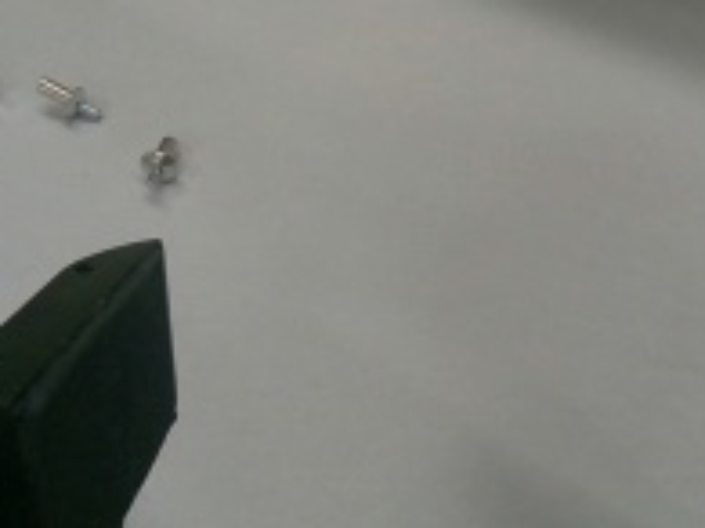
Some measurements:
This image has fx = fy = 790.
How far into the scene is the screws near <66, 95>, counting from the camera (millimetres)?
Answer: 216 mm.
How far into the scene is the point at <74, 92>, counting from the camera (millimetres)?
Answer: 216 mm.
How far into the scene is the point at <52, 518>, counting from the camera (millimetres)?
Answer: 69 mm.
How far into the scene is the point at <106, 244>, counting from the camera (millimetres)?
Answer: 191 mm.
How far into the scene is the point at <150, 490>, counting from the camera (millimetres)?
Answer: 158 mm.
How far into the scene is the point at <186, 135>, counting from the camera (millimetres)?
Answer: 208 mm.
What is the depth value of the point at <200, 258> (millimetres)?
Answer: 185 mm.
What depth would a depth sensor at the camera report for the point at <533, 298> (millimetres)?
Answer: 169 mm.
